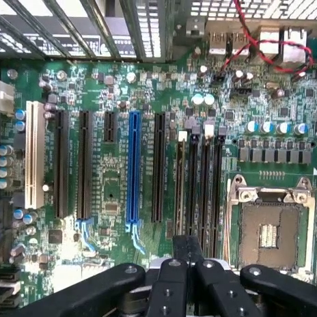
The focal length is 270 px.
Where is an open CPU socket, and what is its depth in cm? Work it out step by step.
Pixel: (270, 229)
Endpoints: (238, 226), (313, 229)
Size in the image = sqrt((313 - 238)**2 + (229 - 226)**2) = 75 px
Real size ~ 6.4 cm
Depth = focal length * real size / size in the image = 270 * 6.4 / 75 = 23.0 cm
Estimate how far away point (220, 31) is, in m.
0.201
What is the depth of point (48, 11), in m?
0.150
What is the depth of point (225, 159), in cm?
22.5
